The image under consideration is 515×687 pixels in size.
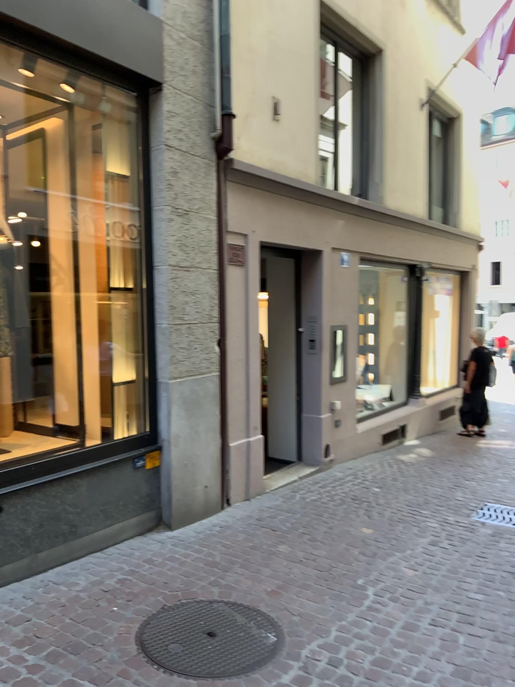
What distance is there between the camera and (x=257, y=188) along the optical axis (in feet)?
16.3

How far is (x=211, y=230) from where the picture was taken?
4.53 meters

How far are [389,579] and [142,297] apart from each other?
2.51 metres

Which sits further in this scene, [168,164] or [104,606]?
[168,164]

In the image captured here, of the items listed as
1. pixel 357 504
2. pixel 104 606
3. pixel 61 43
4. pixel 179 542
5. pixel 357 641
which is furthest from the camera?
pixel 357 504

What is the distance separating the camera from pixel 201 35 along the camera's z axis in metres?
4.37

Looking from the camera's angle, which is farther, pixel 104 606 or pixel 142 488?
pixel 142 488

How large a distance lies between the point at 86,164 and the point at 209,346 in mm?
1733

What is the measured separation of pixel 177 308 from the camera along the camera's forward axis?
4234 mm

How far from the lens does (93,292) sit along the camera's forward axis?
4.55 meters

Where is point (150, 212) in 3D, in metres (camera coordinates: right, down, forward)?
(-0.77, -0.93, 4.11)

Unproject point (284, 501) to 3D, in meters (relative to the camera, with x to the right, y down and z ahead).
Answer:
(0.22, 1.37, 4.91)

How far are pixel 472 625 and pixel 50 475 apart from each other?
8.21 ft

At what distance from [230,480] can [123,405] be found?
1167mm

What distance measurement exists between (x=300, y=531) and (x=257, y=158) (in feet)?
10.0

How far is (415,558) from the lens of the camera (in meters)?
3.86

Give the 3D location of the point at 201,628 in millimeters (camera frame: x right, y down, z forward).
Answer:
(-285, 1421, 2855)

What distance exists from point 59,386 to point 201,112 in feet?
7.93

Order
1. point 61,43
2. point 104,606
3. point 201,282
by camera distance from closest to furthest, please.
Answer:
1. point 104,606
2. point 61,43
3. point 201,282

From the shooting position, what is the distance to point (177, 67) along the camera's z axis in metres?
4.18

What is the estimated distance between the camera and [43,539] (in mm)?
3414

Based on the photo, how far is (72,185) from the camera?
453 cm
